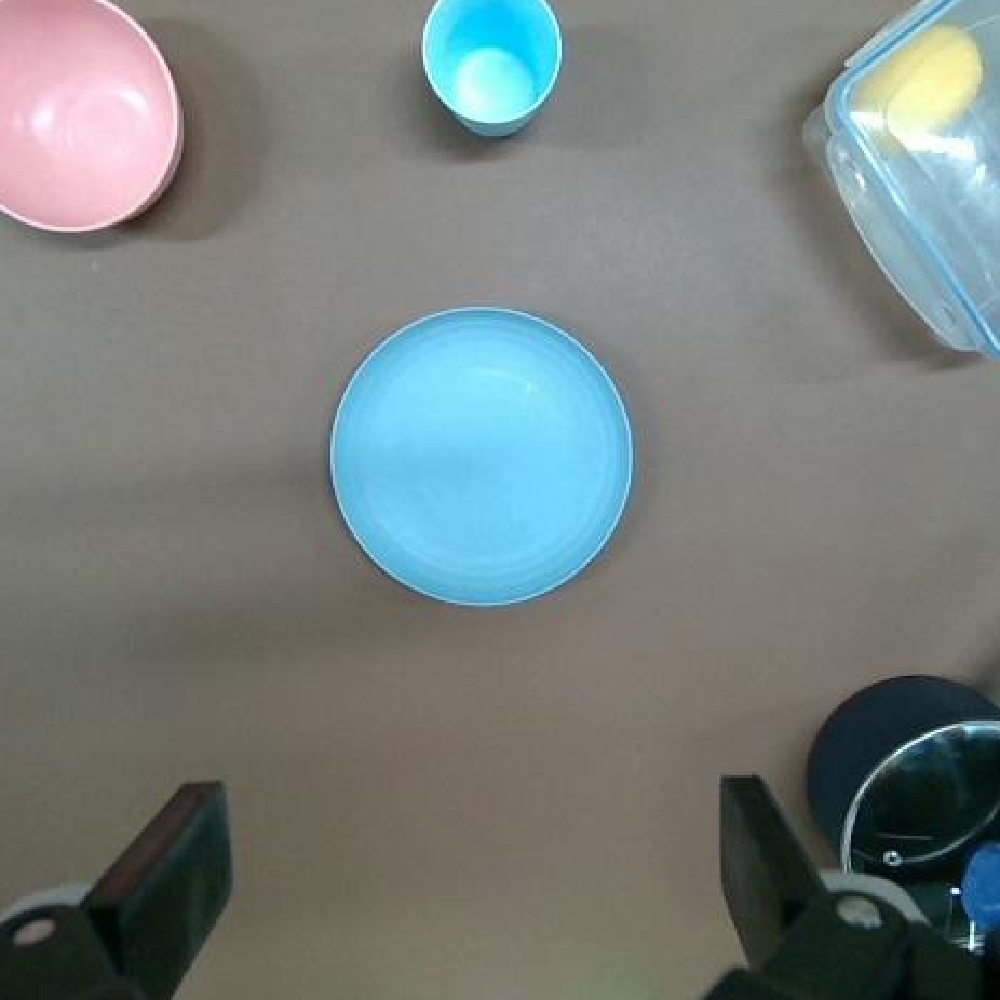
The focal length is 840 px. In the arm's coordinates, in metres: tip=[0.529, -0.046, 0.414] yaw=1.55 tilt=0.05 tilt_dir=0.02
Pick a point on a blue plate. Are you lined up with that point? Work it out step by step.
Blue plate: pixel (480, 443)
Spot straight below the gripper: (509, 471)
Error right in the picture ≈ -0.019 m
Error up in the picture ≈ 0.020 m
Picture right, in the arm's axes = (cos(yaw), sin(yaw)) = (cos(1.55), sin(1.55)) = (0.021, 1.000)
Picture up, in the arm's axes = (-sin(yaw), cos(yaw)) = (-1.000, 0.021)
Move = error right · picture right + error up · picture up = -0.019 · (0.021, 1.000) + 0.020 · (-1.000, 0.021) = (-0.020, -0.019) m
New position = tip + move = (0.529, -0.046) + (-0.020, -0.019) = (0.509, -0.065) m
Length of the move = √((-0.020)² + (-0.019)²) = 0.028 m
Lined up (within 0.02 m)? 0.028 ≥ 0.02, so no
